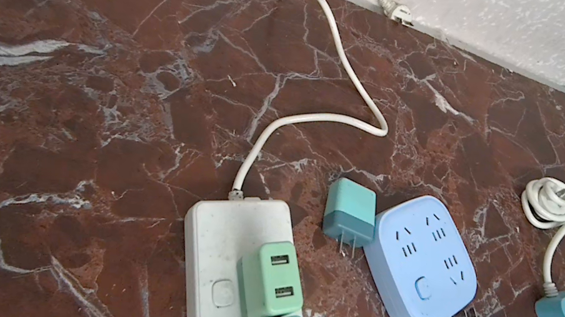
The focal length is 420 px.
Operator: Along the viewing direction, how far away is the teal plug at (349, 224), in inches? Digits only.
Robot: 14.5
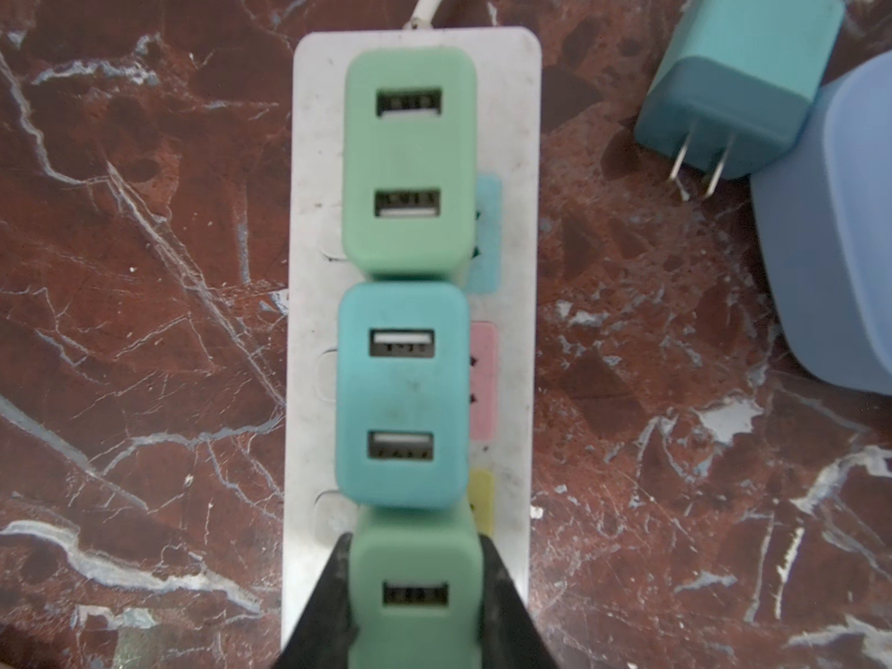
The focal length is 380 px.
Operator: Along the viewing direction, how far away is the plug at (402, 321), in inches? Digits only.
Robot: 2.8
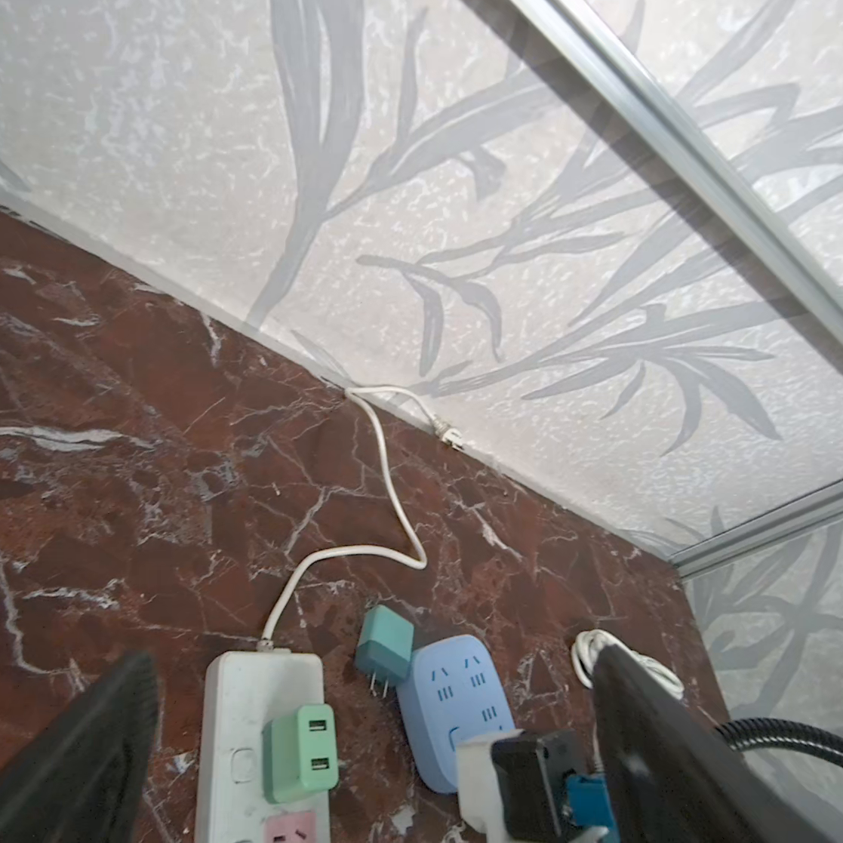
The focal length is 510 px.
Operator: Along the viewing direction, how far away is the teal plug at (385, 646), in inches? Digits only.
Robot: 16.6
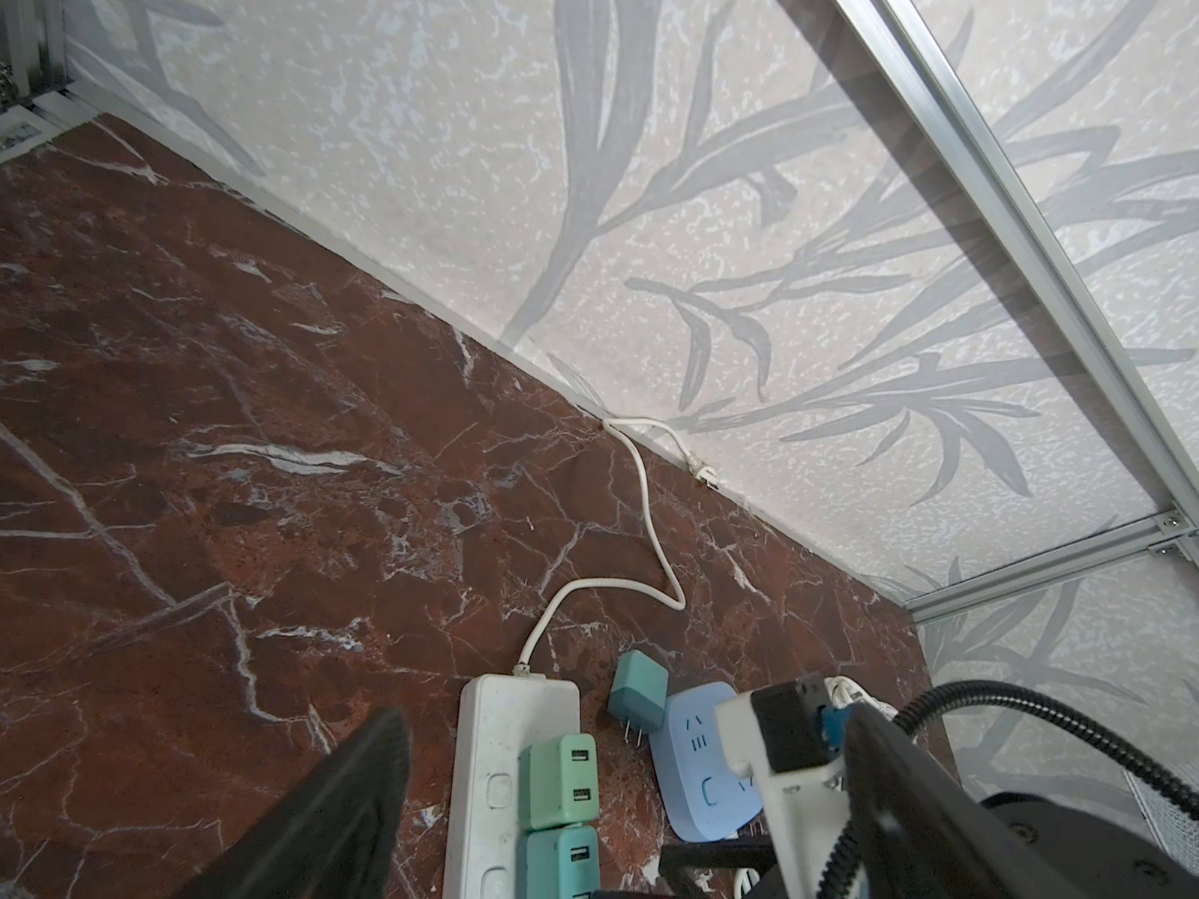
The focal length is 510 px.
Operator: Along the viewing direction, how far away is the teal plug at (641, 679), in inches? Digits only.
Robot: 16.1
